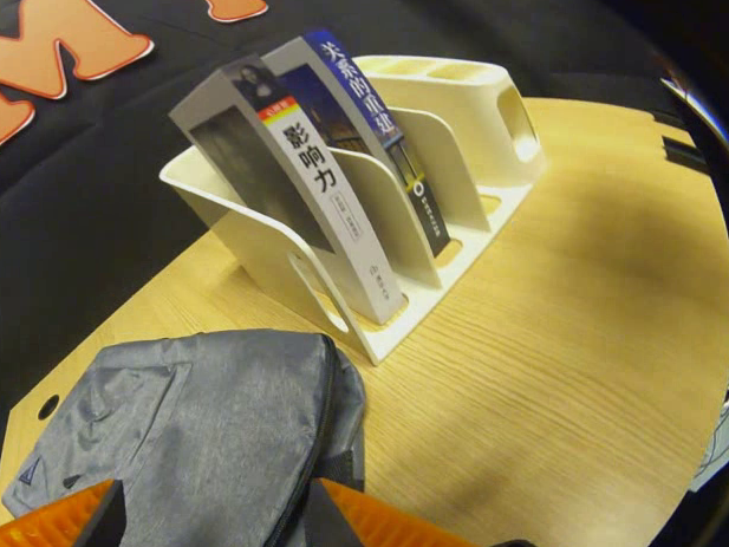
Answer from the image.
Operator: Need depth of the surface at (203, 515) from the camera. I need it in m.
Robot: 0.169 m
Operator: Let me check the distance from the surface at (385, 466) to the surface at (176, 308). I need it in m.
Robot: 0.418 m
Operator: What's the depth of the surface at (521, 372) in this frame? I need it in m.
Robot: 0.240 m
Operator: Q: distance between the surface at (203, 515) and the surface at (403, 200)? I need it in m.
Robot: 0.274 m
Operator: does the surface at (403, 200) sit closer to the lens than the surface at (176, 308) does
Robot: yes
Operator: Need the farther of the surface at (108, 96) and the surface at (151, 409) from the camera.
Robot: the surface at (108, 96)
